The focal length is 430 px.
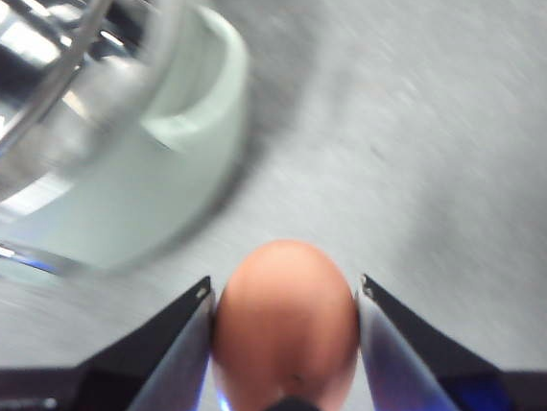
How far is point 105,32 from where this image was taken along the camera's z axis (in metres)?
0.197

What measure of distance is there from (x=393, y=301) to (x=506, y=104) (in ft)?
0.833

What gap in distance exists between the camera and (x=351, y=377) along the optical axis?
0.367 feet

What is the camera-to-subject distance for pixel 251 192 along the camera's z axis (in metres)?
0.332

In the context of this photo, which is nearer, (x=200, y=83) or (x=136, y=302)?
(x=200, y=83)

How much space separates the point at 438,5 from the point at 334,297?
312 millimetres

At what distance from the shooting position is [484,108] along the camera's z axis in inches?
12.08

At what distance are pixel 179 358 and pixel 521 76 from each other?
12.46 inches

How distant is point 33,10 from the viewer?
326mm

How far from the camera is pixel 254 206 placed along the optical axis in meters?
0.328

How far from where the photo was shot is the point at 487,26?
1.065 feet

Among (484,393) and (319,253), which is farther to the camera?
(319,253)

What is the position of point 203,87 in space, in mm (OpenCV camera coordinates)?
(-38, -65, 239)

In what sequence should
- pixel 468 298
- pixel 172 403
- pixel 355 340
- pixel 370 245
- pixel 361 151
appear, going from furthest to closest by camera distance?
pixel 361 151 > pixel 370 245 > pixel 468 298 > pixel 355 340 > pixel 172 403

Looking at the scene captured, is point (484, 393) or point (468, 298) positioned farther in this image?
point (468, 298)

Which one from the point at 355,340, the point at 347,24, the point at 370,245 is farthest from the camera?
the point at 347,24

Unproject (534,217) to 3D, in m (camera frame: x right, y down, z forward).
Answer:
(0.170, 0.008, 0.279)

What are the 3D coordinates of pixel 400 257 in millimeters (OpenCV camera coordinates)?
(86, 36, 292)

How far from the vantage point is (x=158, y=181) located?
0.249 meters

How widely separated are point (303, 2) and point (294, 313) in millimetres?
333

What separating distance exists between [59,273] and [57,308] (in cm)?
9.0

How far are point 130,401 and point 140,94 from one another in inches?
6.62

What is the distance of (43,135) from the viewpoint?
0.624 ft
